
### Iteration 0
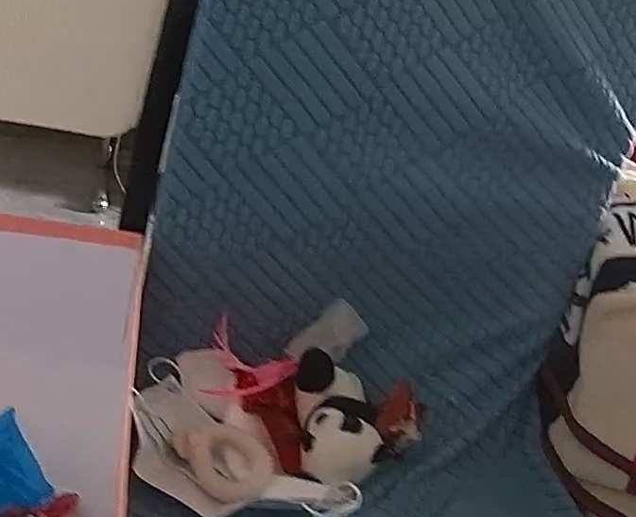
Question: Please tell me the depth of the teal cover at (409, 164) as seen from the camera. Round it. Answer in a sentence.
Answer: The distance from the camera to the teal cover at (409, 164) comes out to 52 centimeters.

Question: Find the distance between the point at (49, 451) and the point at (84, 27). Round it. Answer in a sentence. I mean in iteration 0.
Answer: The segment joining the point at (49, 451) and the point at (84, 27) has a length of 29 centimeters.

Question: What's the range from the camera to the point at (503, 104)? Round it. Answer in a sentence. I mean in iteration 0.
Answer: The picture puts the point at (503, 104) at a depth of 51 centimeters.


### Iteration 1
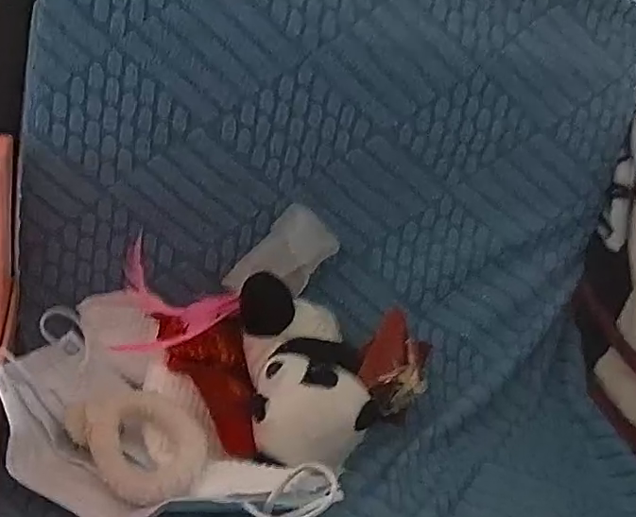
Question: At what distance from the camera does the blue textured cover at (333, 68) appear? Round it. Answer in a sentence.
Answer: The blue textured cover at (333, 68) has a depth from the camera of 37 centimeters.

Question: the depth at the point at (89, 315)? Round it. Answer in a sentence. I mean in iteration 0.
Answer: The picture puts the point at (89, 315) at a depth of 52 centimeters.


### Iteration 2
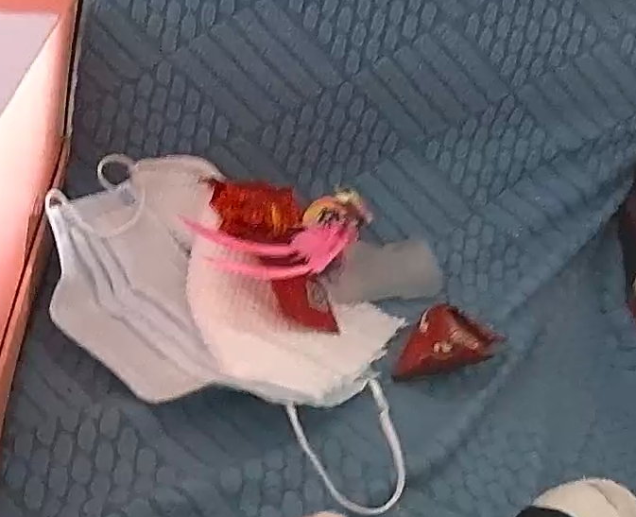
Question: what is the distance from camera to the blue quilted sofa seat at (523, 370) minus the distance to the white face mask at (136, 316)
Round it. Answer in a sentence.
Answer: Relative to the white face mask at (136, 316), the blue quilted sofa seat at (523, 370) is further back by 5 centimeters.

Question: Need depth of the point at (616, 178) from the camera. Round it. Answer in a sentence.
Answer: By my estimate, the point at (616, 178) is 44 centimeters from the camera.

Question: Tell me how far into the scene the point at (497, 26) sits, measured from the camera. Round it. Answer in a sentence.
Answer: The distance between the lens and the point at (497, 26) is 38 centimeters.


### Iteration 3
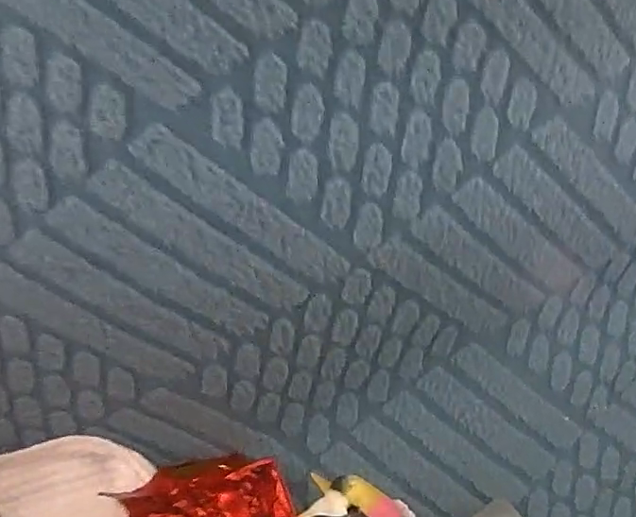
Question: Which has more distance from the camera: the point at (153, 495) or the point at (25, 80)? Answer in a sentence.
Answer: Of the point at (25, 80) and the point at (153, 495), the one sitting further away is the point at (153, 495).

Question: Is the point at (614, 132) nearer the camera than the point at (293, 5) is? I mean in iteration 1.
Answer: No

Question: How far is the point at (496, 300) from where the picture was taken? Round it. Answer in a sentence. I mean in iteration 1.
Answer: The distance from the camera to the point at (496, 300) is 43 centimeters.

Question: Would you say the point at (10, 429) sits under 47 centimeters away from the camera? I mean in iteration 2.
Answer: Yes

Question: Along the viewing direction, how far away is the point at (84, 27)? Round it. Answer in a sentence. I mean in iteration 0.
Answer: Relative to the camera, the point at (84, 27) sits at a depth of 46 centimeters.

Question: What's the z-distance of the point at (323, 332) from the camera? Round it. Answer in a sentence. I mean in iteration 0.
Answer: The picture puts the point at (323, 332) at a depth of 55 centimeters.

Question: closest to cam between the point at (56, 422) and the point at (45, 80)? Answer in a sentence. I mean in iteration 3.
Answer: In the depth comparison of the point at (56, 422) and the point at (45, 80), the closer one is the point at (45, 80).

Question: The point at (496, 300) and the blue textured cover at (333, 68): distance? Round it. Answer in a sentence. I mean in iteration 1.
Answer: Taking depth into account, the point at (496, 300) and the blue textured cover at (333, 68) are 17 centimeters apart.

